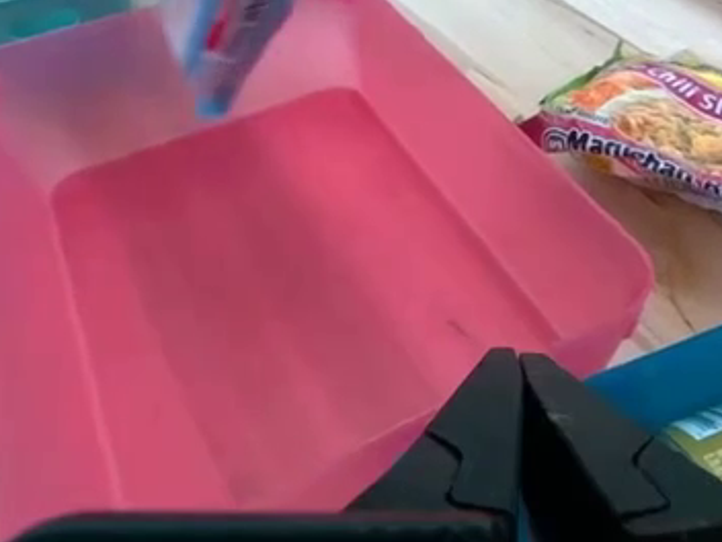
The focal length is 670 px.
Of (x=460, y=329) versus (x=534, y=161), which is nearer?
(x=534, y=161)

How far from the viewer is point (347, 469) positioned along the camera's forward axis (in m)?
0.169

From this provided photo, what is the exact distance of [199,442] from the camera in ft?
0.832

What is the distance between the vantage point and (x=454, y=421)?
7.6cm

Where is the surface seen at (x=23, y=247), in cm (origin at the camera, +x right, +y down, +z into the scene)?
(-13.2, -0.9, 28.5)

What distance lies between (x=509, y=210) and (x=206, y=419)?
5.57 inches

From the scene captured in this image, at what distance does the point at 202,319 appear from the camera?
291 mm

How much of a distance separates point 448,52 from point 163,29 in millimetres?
161

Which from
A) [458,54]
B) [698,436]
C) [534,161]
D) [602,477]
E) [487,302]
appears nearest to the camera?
[602,477]

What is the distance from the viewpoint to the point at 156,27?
33.3 centimetres

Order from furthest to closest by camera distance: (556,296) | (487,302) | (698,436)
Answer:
(487,302), (556,296), (698,436)

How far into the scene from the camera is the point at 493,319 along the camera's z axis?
27.0 cm

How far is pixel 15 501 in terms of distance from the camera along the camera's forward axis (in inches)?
7.11

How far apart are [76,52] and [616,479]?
33.1cm

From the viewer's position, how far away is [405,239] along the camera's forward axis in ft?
1.003

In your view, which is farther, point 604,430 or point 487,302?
point 487,302

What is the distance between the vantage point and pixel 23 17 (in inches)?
14.60

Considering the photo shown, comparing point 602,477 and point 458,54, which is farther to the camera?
point 458,54

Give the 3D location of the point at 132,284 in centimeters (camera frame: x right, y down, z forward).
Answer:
(-9.8, 0.6, 30.9)

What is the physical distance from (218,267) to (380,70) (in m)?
0.129

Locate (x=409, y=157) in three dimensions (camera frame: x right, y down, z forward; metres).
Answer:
(0.025, -0.058, 0.338)

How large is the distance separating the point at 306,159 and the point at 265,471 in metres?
0.166

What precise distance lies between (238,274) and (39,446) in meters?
0.115
